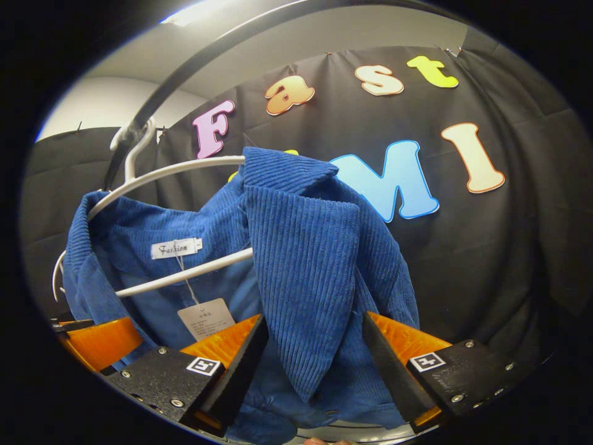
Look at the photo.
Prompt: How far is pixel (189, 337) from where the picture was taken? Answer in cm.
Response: 13.6 centimeters

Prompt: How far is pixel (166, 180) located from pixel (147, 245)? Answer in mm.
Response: 1009 millimeters

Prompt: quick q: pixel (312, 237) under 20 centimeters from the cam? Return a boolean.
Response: true

